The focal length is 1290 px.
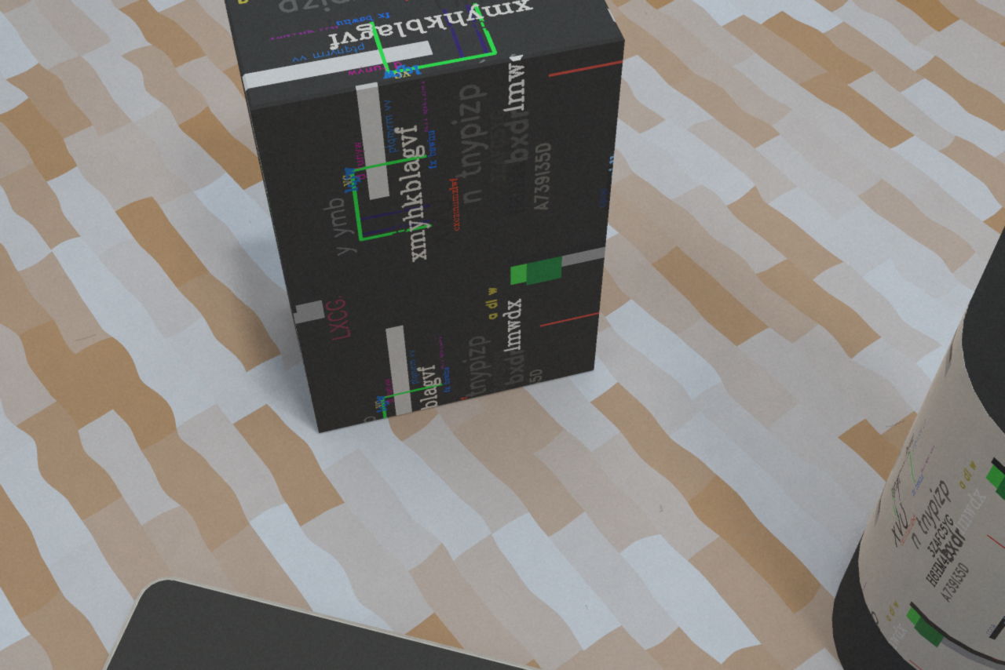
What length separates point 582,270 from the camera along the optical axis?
1.412 feet

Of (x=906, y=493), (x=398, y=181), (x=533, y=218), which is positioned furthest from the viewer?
(x=533, y=218)

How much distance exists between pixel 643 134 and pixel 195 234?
0.19 meters

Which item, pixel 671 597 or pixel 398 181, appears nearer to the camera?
pixel 398 181

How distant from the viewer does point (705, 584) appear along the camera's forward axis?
0.43 m

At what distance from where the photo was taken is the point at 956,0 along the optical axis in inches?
23.96

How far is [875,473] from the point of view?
45.4 centimetres

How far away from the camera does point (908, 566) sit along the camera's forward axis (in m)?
0.35

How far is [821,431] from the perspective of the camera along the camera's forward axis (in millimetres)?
464

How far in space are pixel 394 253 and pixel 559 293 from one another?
66mm

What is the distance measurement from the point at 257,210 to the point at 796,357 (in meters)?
0.22

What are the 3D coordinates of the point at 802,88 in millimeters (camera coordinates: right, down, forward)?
(132, -109, 572)

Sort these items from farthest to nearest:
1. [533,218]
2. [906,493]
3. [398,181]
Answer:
1. [533,218]
2. [398,181]
3. [906,493]

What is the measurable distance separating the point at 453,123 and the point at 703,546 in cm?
17.1

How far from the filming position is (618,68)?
363 millimetres

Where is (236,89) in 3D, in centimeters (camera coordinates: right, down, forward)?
(-11.8, -10.9, 57.3)

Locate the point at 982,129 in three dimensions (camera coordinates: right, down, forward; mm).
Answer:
(206, -88, 557)

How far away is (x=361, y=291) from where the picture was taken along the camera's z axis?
408mm

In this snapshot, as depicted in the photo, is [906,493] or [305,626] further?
[305,626]

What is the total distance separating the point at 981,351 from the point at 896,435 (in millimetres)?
182

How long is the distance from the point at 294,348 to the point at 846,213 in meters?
0.23

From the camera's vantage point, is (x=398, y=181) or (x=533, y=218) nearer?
(x=398, y=181)

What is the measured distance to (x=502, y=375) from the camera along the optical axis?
466mm
